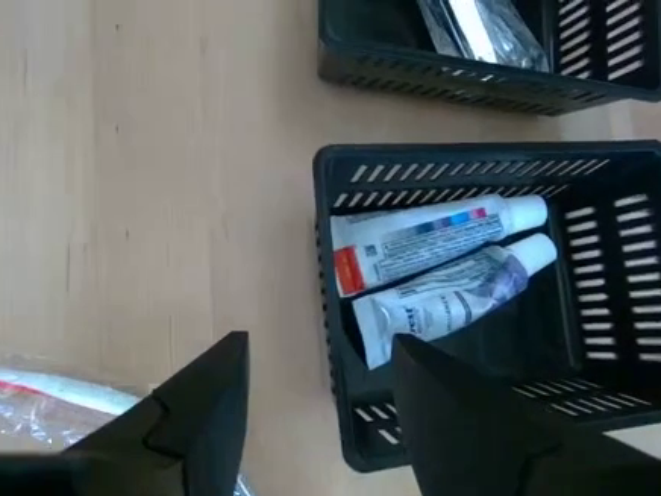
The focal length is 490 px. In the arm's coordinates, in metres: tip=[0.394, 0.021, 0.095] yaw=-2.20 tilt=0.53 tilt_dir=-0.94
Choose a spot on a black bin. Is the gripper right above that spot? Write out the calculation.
Black bin: at (646, 349)
Going straight down, the gripper lands at: (260, 348)
Gap right in the image ~ 0.166 m
Gap up in the image ~ 0.000 m
Image right, in the arm's axes = (cos(yaw), sin(yaw)) = (cos(-2.20), sin(-2.20)) = (-0.589, -0.808)
Image up, in the arm's axes = (-sin(yaw), cos(yaw)) = (0.808, -0.589)
Move = gap right * image right + gap up * image up = 0.166 * (-0.589, -0.808) + 0.000 * (0.808, -0.589) = (-0.098, -0.134) m
Goal = tip + move = (0.394, 0.021) + (-0.098, -0.134) = (0.296, -0.113) m
Length of the move = sqrt((-0.098)**2 + (-0.134)**2) = 0.166 m
Lined up (within 0.02 m)? 0.166 >= 0.02, so no
